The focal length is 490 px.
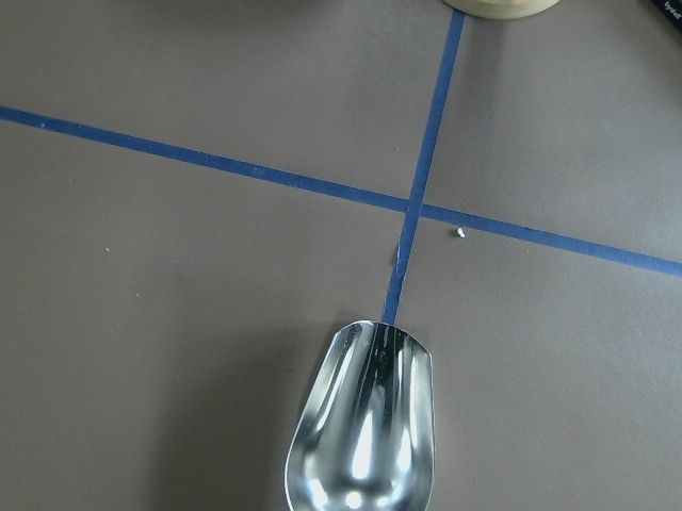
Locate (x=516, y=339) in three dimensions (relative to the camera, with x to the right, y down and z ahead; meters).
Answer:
(0.129, 0.063, 0.366)

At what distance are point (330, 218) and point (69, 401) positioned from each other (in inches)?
9.14

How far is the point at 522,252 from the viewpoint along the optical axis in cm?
37.0

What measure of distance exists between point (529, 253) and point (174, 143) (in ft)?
0.918

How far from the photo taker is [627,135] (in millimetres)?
378

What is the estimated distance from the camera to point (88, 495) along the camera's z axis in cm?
35.3

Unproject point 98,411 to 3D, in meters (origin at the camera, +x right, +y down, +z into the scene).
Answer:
(-0.177, 0.114, 0.357)

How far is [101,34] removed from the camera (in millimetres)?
377

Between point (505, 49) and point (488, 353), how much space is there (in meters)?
0.234

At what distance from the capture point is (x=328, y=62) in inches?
14.88

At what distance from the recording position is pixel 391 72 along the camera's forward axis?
14.88 inches

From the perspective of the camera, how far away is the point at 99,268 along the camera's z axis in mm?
364

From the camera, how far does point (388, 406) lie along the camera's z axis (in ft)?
1.116

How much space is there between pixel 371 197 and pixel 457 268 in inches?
3.30

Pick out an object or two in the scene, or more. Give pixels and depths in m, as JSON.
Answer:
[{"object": "metal scoop", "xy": [363, 437], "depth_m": 0.334}]
